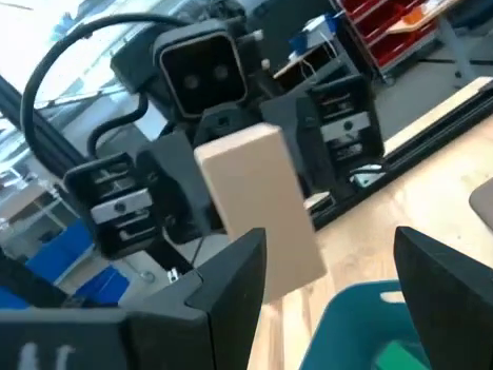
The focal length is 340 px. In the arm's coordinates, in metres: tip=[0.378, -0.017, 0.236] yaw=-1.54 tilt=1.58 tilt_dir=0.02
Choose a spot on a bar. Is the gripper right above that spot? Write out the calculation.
Bar: at (261, 210)
Going straight down, the gripper lands: below the picture
Offset right in the picture ≈ -0.016 m
Offset up in the picture ≈ 0.015 m
Picture right, in the arm's axes = (cos(yaw), sin(yaw)) = (cos(-1.54), sin(-1.54)) = (0.031, -1.000)
Picture up, in the arm's axes = (-sin(yaw), cos(yaw)) = (1.000, 0.031)
Move = offset right × picture right + offset up × picture up = -0.016 × (0.031, -1.000) + 0.015 × (1.000, 0.031) = (0.015, 0.016) m
Goal = tip + move = (0.378, -0.017) + (0.015, 0.016) = (0.393, -0.001) m
Distance to move = √(0.015² + 0.016²) = 0.022 m
Lined up (within 0.02 m)? 0.022 ≥ 0.02, so no
